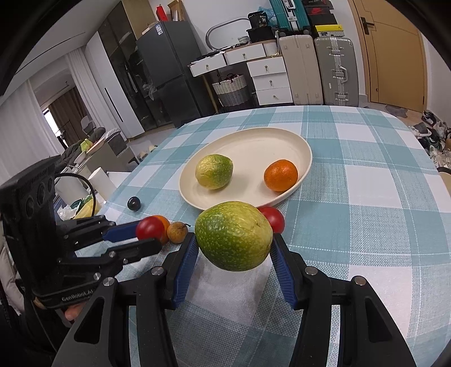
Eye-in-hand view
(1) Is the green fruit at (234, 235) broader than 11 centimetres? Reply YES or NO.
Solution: NO
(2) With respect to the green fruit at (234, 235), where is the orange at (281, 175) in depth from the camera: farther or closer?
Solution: farther
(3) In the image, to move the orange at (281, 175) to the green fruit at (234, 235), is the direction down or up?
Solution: down
